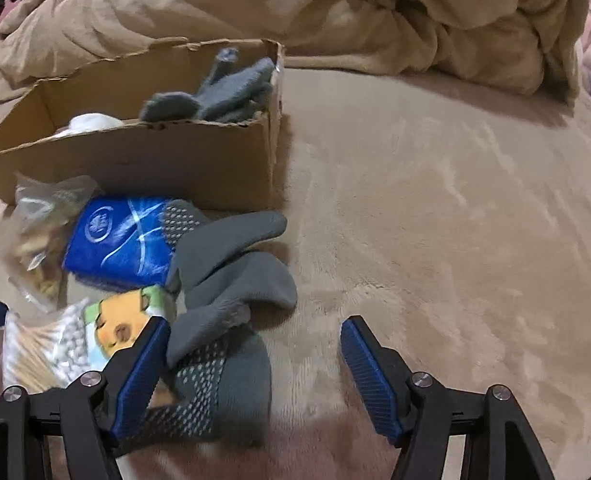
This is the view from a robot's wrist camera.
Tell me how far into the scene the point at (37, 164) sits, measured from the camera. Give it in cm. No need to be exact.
13 cm

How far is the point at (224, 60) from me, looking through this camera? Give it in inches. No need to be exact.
6 in

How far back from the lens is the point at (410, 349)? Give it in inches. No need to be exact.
5 in

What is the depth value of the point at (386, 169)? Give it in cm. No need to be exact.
21 cm

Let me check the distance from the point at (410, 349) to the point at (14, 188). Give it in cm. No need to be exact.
30 cm

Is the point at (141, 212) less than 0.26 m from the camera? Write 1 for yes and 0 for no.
1

